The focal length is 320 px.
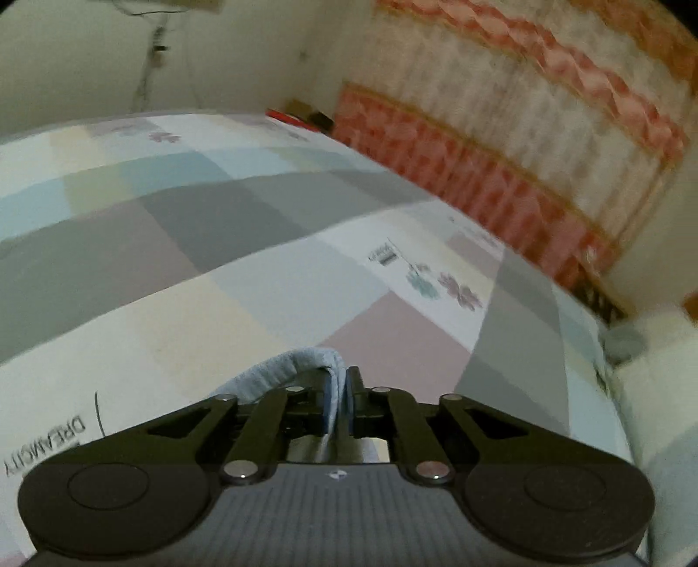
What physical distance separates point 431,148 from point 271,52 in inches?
49.01

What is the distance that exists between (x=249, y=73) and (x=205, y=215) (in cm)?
179.3

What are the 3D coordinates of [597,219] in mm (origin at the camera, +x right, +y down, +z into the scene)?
(1591, -499, 1529)

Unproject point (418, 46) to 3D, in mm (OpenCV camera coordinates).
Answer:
(514, -1694, 1668)

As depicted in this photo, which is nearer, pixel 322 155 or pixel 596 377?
pixel 596 377

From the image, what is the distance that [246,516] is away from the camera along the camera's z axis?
0.043 metres

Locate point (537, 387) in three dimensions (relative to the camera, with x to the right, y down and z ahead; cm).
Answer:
(33.8, 15.2, 47.8)

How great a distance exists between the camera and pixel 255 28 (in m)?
1.418

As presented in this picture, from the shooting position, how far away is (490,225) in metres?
1.936

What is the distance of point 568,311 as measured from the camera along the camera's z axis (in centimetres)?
86.1

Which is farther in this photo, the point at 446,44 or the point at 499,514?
the point at 446,44

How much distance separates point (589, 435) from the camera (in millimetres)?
429

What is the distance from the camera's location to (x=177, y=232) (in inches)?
16.82

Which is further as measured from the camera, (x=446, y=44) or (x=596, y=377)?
(x=446, y=44)

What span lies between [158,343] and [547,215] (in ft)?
6.985

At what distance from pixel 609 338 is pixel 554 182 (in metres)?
1.259

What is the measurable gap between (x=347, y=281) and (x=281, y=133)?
2.759 ft

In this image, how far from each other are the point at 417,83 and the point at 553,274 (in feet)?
5.063

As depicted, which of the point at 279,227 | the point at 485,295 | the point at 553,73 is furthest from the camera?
the point at 553,73

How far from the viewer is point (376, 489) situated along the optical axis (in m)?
0.052

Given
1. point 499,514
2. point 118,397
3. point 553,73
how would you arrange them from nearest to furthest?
point 499,514, point 118,397, point 553,73

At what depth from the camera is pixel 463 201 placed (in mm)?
1967

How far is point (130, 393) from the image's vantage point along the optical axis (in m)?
0.241
